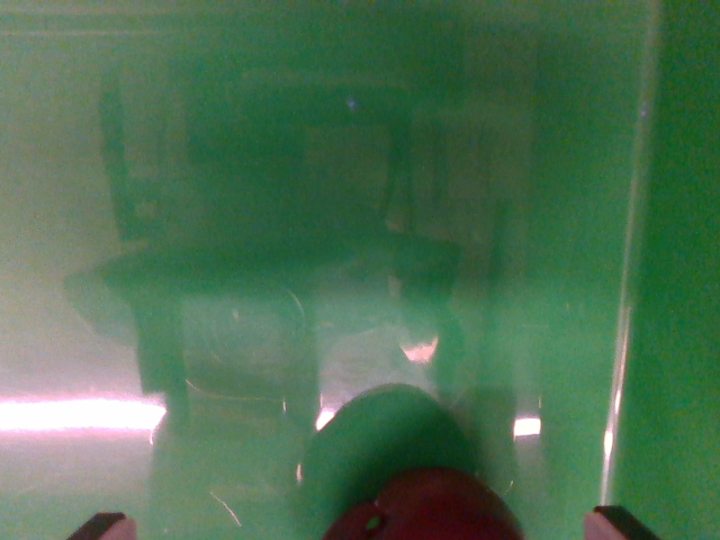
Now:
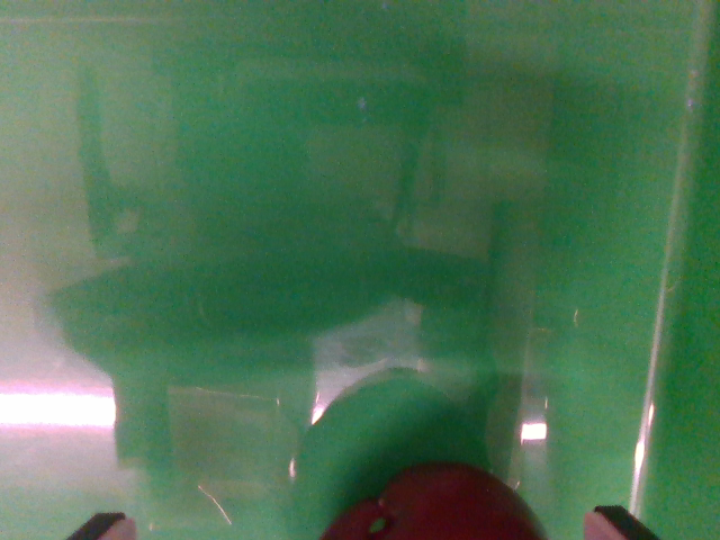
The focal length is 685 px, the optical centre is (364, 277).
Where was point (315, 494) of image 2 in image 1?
[319, 496]
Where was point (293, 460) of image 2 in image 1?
[299, 465]
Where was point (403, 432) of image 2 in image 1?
[395, 440]
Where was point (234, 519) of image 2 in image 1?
[249, 520]
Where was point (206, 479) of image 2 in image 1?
[223, 486]
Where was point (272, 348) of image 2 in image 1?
[278, 369]
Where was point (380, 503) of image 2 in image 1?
[376, 504]
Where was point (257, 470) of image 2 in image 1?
[267, 477]
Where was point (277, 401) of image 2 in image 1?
[283, 415]
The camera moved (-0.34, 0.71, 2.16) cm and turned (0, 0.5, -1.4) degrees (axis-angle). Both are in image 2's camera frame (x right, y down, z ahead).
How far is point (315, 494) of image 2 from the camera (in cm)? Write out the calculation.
Same point in image 1: (319, 496)
Lens distortion: small
With the camera's turn undone = (319, 496) rotated by (0, -0.5, 1.4) degrees = (308, 495)
Shift in x = 308 − 315 = -7 px, too small to triangulate
Estimated depth ≈ 16.1 cm
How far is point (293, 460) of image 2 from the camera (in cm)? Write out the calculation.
Same point in image 1: (299, 465)
Lens distortion: small
With the camera's turn undone = (299, 465) rotated by (0, -0.5, 1.4) degrees = (288, 463)
Shift in x = 288 − 293 = -5 px, too small to triangulate
Estimated depth ≈ 15.8 cm
